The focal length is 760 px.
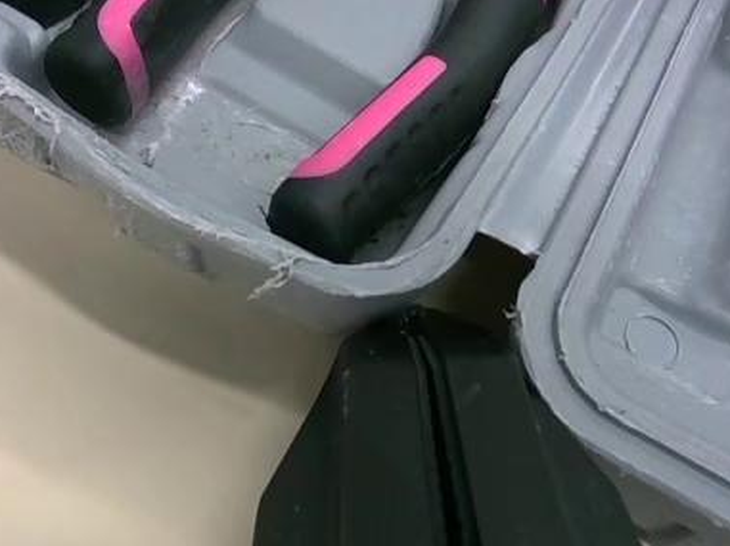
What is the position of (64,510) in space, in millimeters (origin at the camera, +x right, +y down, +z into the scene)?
(-35, 28, 86)

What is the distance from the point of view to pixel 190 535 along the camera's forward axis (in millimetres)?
86

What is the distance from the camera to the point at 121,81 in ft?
0.30

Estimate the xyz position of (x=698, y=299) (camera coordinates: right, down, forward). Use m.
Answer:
(0.044, 0.004, 0.100)

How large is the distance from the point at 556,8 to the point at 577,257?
47 mm

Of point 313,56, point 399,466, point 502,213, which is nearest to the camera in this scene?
point 399,466

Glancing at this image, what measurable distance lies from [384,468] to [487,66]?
0.06 m

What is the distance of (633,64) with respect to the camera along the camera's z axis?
0.343 feet

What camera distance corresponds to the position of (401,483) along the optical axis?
2.42 inches

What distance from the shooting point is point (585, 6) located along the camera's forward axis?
0.359 ft

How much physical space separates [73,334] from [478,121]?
0.196 ft

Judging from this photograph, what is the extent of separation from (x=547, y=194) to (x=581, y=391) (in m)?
0.03

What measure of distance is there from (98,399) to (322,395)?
0.03 metres

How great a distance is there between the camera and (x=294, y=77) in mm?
108

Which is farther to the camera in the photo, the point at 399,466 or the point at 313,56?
the point at 313,56

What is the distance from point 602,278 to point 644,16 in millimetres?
48

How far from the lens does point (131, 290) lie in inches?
3.87

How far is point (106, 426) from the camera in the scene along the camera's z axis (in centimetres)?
9.1

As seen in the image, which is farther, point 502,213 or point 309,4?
point 309,4

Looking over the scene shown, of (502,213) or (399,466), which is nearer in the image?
(399,466)

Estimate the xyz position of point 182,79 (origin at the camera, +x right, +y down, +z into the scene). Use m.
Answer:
(-0.026, -0.027, 0.105)

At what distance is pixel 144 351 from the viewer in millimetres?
95

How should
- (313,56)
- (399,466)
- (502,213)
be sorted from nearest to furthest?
(399,466)
(502,213)
(313,56)
